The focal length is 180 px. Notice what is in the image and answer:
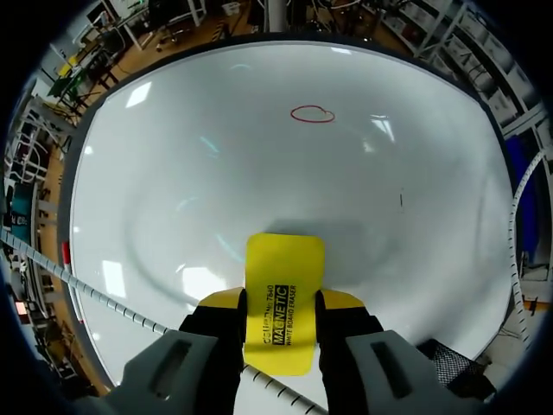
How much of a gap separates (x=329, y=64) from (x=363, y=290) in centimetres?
24.7

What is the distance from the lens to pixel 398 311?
0.124 meters

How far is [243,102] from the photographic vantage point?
154 millimetres

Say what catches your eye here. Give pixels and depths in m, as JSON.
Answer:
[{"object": "eraser", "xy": [284, 298], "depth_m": 0.095}, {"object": "whiteboard", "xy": [174, 173], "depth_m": 0.144}]

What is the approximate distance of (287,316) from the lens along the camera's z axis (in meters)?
0.093

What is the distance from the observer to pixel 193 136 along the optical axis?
0.149m

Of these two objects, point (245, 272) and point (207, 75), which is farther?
point (207, 75)

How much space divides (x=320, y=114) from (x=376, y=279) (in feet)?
0.507

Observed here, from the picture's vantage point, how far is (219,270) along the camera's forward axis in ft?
0.433

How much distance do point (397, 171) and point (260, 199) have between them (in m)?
0.127

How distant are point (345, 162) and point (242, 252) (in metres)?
0.111

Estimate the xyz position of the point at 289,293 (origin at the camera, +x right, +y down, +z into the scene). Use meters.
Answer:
(0.005, 0.046, 0.096)

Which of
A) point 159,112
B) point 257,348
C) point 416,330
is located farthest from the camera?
point 159,112

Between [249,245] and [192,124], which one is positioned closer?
[249,245]

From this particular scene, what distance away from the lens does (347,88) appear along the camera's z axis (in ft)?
0.514

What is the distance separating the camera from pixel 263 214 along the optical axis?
138 mm

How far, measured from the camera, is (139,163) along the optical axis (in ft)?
0.481

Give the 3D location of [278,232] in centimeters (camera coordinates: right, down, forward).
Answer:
(-0.2, 1.5, 13.6)
